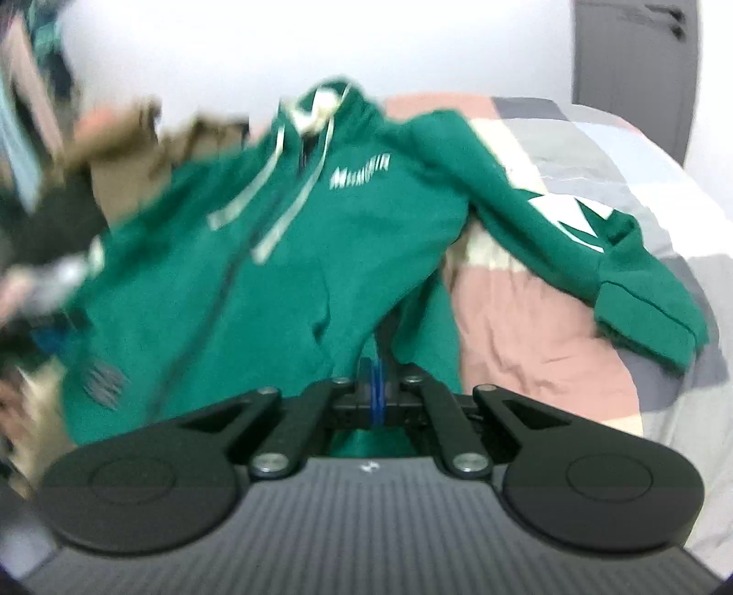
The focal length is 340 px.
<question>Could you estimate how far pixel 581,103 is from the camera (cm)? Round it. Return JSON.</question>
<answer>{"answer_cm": 134}</answer>
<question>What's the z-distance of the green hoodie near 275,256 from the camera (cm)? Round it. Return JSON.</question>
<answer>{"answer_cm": 37}</answer>
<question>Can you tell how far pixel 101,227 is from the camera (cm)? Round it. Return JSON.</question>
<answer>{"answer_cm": 52}</answer>
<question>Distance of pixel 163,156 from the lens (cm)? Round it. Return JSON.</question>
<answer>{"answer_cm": 61}</answer>
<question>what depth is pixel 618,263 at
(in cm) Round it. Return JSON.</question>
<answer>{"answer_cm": 26}</answer>
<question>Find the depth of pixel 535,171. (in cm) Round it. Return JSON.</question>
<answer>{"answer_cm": 44}</answer>
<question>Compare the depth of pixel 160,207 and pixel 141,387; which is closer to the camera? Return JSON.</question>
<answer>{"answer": "pixel 141,387"}</answer>
